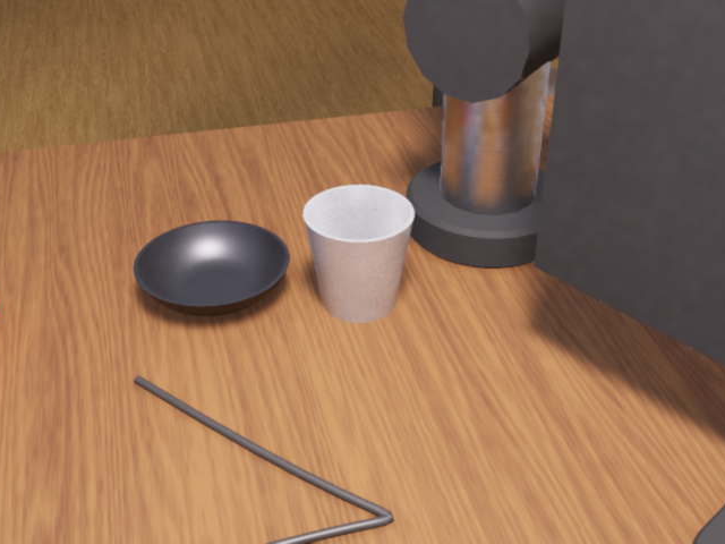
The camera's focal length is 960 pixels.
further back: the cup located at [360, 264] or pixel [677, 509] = the cup located at [360, 264]
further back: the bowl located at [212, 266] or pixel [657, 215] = the bowl located at [212, 266]
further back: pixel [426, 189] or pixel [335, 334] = pixel [426, 189]
